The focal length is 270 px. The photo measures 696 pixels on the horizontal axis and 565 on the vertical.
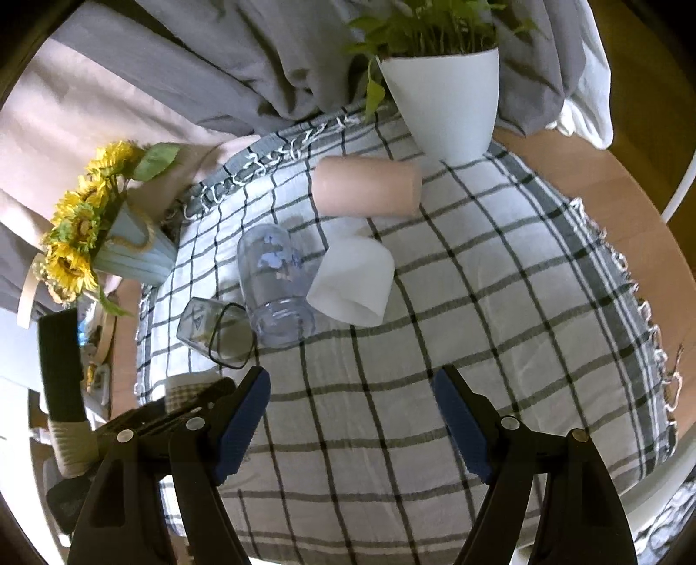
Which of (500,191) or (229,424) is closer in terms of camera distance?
(229,424)

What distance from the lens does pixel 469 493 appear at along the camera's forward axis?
0.531ft

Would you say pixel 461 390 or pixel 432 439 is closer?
pixel 461 390

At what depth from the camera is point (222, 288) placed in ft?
1.141

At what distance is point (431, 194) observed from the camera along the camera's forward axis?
285 millimetres

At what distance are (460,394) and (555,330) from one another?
0.567ft

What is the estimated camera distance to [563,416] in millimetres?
156

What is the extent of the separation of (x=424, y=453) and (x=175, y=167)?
1.913 ft

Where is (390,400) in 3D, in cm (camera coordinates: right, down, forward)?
(3.4, 8.7, 21.9)

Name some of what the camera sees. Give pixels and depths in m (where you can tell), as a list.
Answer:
- white cup (352, 283): 0.205 m
- pink cup (365, 186): 0.252 m
- cloth (478, 304): 0.222 m
- clear printed cup (273, 283)
- sunflower pot (130, 257): 0.335 m
- grey glass (213, 330)

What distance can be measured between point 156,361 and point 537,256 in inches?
21.19

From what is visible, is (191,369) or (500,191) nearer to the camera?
(500,191)

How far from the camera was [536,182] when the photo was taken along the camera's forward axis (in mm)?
236

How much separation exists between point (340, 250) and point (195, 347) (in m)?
0.187

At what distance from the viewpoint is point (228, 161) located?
1.393 ft

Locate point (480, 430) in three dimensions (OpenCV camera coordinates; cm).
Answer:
(4.0, 4.1, 6.9)

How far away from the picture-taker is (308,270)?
0.303 meters

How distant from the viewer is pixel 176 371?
1.050ft
